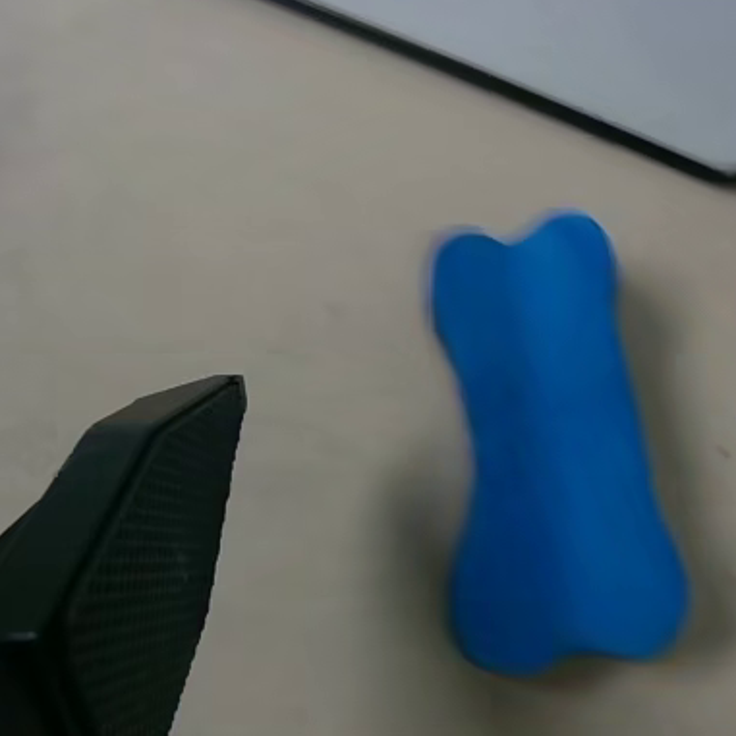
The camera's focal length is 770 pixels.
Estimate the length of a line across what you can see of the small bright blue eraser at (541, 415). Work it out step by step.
Actual size ≈ 7.1 cm
Edges: (517, 242), (576, 653)
Apparent size = √((576 − 517)² + (653 − 242)²) = 415 px
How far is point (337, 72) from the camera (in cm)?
18.3
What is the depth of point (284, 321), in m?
0.153
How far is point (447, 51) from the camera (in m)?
0.162
